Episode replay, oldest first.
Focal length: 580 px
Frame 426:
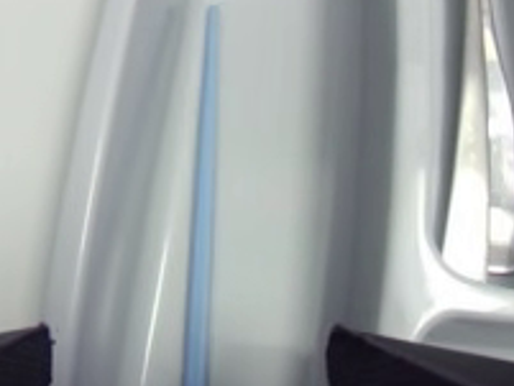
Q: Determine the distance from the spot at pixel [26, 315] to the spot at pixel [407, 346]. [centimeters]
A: 13.6 cm
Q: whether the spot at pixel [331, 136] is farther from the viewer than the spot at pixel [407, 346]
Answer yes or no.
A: yes
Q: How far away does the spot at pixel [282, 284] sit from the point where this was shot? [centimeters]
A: 18.3 cm
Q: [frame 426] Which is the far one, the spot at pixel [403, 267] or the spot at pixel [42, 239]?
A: the spot at pixel [42, 239]
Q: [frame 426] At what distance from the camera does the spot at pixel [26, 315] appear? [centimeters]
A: 18.1 cm
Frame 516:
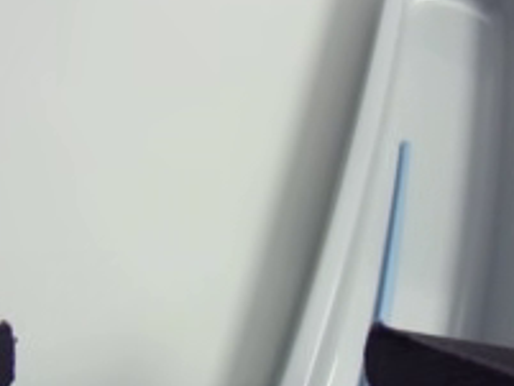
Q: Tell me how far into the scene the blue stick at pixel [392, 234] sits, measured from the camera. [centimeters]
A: 25.9 cm
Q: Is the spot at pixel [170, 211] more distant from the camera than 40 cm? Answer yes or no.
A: no
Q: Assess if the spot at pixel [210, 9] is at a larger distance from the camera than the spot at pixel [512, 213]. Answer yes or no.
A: yes
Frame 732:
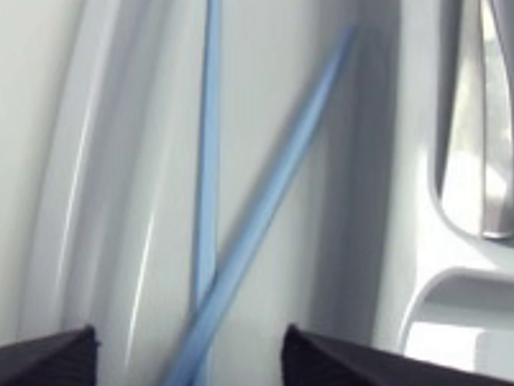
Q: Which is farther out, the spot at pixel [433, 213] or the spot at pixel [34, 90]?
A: the spot at pixel [34, 90]
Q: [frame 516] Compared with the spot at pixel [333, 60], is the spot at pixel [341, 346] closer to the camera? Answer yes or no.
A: yes
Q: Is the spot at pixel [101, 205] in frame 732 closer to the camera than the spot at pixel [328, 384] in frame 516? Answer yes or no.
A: yes
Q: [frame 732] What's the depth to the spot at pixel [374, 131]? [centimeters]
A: 15.8 cm
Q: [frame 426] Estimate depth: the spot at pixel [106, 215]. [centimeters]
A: 15.2 cm
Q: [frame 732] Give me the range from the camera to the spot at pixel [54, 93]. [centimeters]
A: 19.1 cm
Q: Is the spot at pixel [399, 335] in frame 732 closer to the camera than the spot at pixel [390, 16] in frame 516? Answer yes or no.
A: yes
